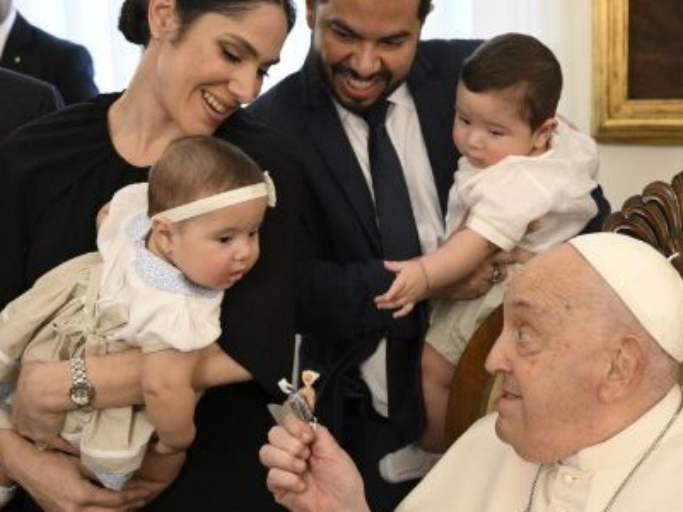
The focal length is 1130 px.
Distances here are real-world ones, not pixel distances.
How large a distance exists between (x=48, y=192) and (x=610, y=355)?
1136mm

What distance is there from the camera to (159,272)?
2.17 meters

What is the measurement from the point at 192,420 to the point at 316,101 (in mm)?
1066

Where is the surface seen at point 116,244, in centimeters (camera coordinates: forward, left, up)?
(221, 43, 2)

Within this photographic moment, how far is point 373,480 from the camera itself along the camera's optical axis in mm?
2987

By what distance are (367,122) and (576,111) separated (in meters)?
1.48

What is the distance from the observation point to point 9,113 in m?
2.91

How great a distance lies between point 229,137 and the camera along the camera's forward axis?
2.37 metres

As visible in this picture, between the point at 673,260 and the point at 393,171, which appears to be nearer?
the point at 673,260

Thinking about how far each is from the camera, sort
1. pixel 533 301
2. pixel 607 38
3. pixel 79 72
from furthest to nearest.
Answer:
1. pixel 79 72
2. pixel 607 38
3. pixel 533 301

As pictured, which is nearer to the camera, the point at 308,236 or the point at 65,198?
the point at 65,198

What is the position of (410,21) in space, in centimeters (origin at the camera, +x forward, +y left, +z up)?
(281, -17, 58)

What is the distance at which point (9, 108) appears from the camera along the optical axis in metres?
2.91

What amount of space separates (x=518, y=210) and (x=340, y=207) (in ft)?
1.46

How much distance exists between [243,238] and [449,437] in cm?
71

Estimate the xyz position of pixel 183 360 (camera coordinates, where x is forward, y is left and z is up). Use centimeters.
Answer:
(212, 29, -20)

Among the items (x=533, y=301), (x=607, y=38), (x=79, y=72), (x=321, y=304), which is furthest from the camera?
(x=79, y=72)

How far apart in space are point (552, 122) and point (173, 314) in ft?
4.14

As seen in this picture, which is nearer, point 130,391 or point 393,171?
point 130,391

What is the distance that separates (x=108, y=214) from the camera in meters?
2.24

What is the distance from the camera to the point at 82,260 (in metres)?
2.27

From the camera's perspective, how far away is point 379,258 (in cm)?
285

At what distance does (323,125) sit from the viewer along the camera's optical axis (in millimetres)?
2888
